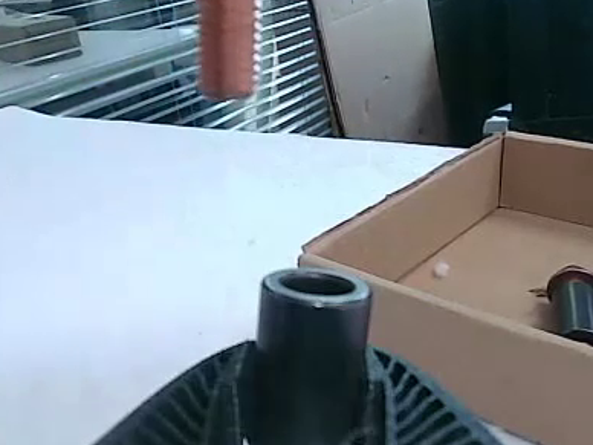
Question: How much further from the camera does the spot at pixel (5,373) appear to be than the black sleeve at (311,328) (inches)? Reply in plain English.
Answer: The gap is 7.7 inches.

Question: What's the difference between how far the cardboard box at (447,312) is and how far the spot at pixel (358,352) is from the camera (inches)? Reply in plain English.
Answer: 4.1 inches behind.

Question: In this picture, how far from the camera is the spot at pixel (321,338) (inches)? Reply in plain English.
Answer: It's roughly 4.6 inches from the lens.

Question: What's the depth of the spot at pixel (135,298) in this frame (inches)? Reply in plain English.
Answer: The depth is 14.0 inches.

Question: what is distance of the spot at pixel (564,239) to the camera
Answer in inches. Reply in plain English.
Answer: I'd estimate 13.2 inches.

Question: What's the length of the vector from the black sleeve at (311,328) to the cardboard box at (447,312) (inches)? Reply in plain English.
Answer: Close to 4.7 inches.

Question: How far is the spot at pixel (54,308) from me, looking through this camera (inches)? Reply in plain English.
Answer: That's 14.0 inches.

